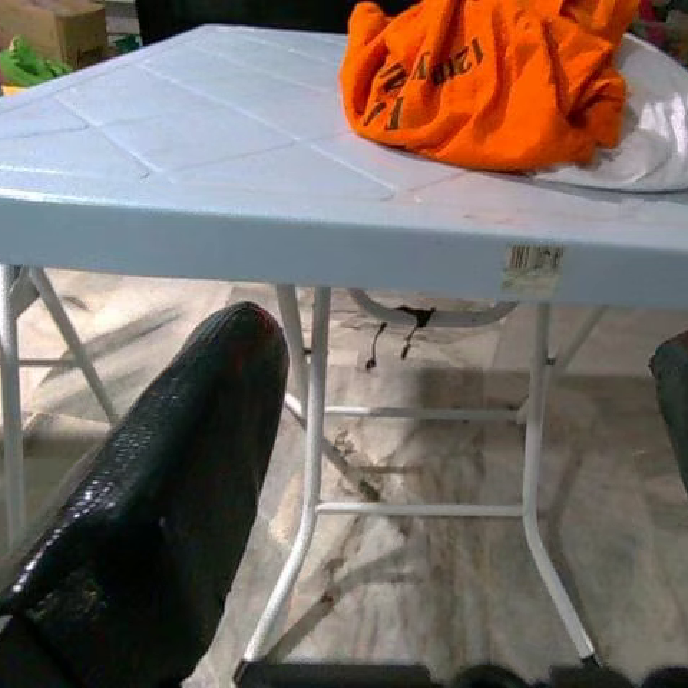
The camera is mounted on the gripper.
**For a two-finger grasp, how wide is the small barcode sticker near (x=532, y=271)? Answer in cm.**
3.1 cm

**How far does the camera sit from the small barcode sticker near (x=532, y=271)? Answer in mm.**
324 mm

